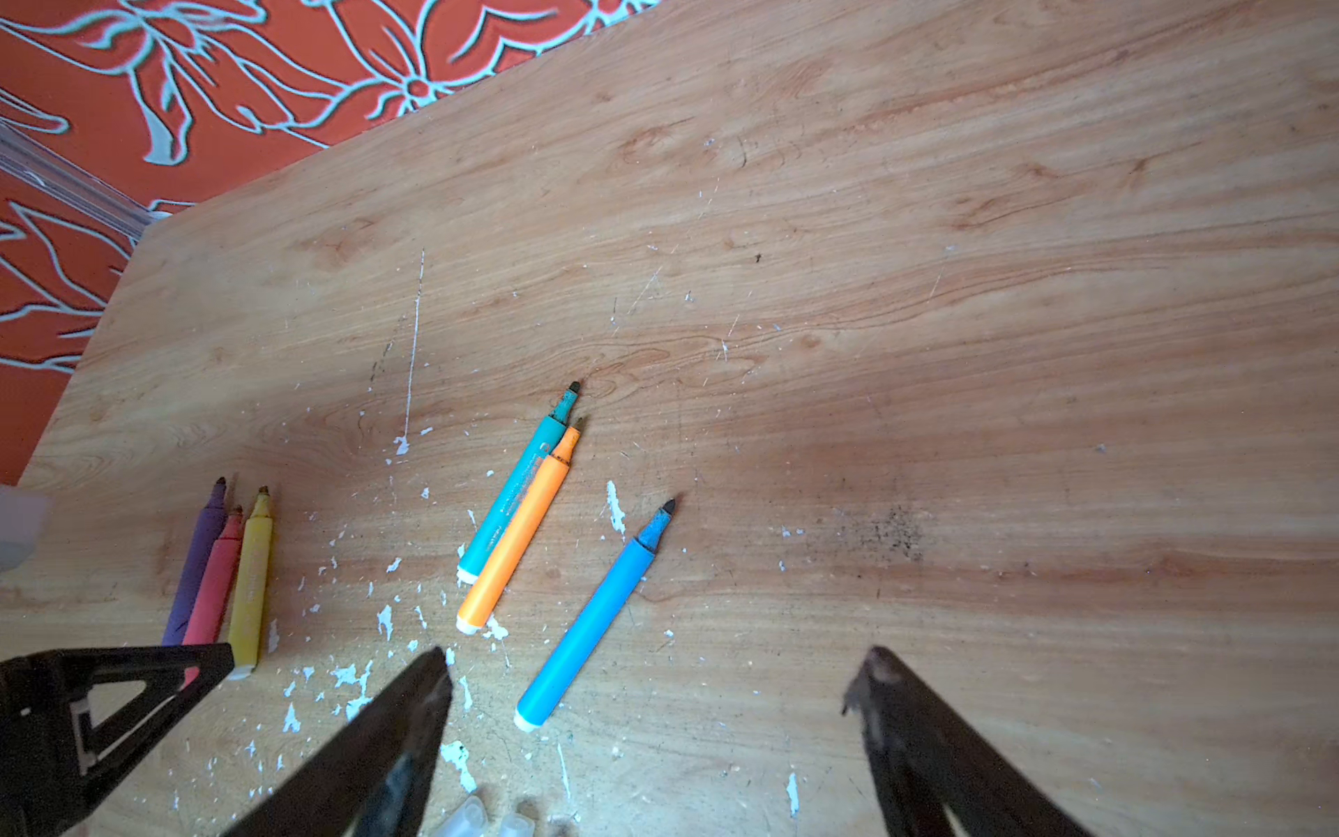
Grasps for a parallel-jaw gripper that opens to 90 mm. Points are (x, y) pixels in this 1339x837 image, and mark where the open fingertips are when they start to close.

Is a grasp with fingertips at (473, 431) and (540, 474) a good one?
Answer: No

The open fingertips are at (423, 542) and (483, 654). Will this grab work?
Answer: No

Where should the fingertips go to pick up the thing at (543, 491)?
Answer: [[492, 488], [566, 534]]

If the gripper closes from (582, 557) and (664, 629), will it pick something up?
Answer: Yes

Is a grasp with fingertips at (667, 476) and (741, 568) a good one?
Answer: No

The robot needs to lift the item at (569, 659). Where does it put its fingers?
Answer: [[587, 584], [633, 634]]

